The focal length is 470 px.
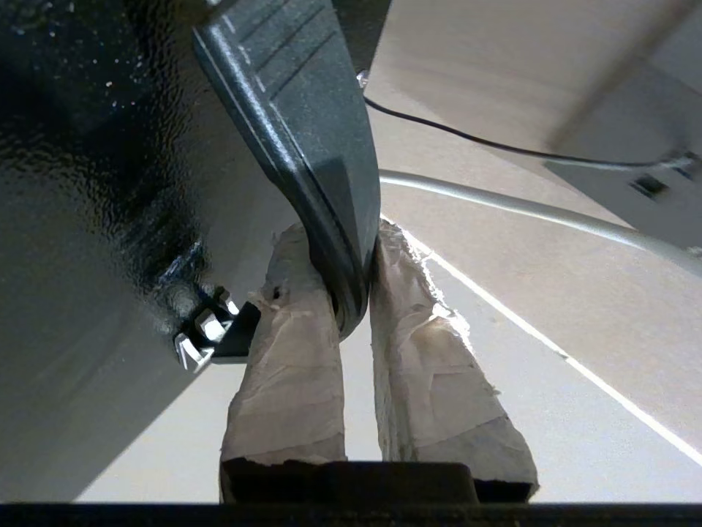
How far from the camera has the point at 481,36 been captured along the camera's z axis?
0.807ft

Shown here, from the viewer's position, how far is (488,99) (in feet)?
0.913

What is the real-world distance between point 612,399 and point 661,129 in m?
0.314

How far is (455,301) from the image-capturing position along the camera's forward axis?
0.488 meters

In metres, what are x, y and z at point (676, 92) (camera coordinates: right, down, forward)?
(0.136, -0.072, 0.211)

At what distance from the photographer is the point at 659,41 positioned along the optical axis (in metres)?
0.197

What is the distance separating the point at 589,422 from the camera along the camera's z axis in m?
0.451

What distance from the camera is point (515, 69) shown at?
250 millimetres

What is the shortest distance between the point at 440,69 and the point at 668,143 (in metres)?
0.122

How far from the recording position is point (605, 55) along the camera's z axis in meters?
0.214

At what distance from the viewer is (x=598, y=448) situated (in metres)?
0.440

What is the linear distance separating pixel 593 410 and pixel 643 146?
0.298m

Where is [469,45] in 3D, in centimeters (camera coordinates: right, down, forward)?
(6.2, -11.5, 25.5)

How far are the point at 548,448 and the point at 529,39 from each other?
357 mm

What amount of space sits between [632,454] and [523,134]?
326 millimetres

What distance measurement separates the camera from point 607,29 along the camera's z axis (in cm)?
20.4

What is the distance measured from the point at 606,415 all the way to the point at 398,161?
30.3 cm

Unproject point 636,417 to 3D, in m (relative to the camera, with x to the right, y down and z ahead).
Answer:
(0.260, 0.142, 0.455)
